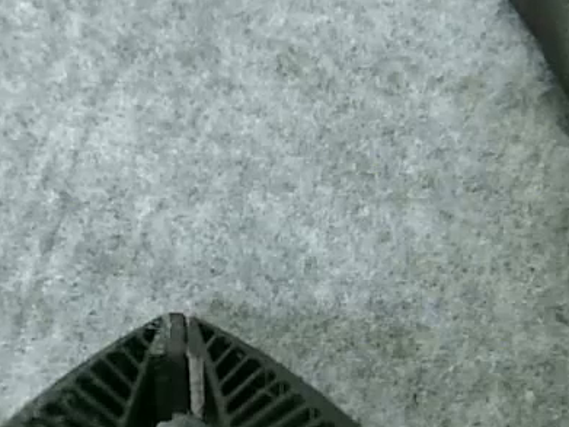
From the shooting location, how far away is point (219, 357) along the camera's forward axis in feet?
0.387

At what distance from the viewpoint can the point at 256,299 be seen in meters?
0.148

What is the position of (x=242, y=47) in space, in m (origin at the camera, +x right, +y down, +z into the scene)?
(-0.010, -0.038, 0.154)

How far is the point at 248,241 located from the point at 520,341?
0.062m

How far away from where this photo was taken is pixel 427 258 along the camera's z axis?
0.490ft

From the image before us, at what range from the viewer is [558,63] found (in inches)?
5.96

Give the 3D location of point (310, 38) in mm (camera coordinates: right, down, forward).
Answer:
(6, -40, 154)

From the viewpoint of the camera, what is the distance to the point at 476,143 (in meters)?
0.152

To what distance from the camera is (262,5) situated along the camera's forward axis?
0.155 m

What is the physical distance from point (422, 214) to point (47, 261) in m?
0.085

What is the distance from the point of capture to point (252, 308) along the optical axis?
14.8cm

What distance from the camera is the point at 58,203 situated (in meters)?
0.149

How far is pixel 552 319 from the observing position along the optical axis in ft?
0.489

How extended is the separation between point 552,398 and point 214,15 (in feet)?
0.369

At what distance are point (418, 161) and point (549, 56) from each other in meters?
0.036

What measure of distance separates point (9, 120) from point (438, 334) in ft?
0.358

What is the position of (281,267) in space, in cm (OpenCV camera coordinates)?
(-0.1, 1.2, 14.9)
